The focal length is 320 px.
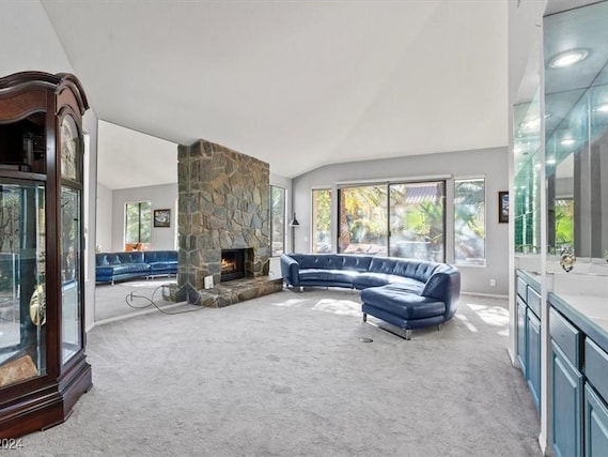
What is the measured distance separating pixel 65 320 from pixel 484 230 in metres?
6.28

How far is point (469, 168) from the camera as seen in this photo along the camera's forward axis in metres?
6.08

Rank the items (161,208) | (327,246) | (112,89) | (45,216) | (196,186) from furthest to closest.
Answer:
(161,208)
(327,246)
(196,186)
(112,89)
(45,216)

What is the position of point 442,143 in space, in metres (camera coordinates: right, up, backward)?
(2.58, 1.57, -5.99)

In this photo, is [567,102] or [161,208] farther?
[161,208]

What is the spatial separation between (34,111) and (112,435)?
1.96 metres

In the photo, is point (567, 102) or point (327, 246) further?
point (327, 246)

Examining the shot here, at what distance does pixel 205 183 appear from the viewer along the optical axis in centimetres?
521

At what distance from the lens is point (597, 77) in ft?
6.89

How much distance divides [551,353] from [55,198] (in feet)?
9.83

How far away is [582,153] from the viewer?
7.44ft

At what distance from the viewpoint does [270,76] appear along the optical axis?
387 centimetres

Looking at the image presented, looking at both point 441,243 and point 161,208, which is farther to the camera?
point 161,208

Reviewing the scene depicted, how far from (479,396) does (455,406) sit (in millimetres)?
260

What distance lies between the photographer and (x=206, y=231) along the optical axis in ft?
17.3

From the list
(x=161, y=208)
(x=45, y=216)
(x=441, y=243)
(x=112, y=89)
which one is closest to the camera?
(x=45, y=216)

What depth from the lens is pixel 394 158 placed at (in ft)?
22.4

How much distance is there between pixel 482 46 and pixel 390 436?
4087 millimetres

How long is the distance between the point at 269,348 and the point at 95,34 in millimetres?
3268

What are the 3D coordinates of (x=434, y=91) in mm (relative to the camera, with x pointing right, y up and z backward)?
(1875, 1966, -4633)

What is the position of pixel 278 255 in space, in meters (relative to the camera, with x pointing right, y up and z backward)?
(-0.61, -0.64, -7.70)

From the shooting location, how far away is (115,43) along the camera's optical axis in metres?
2.92

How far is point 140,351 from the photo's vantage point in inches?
124
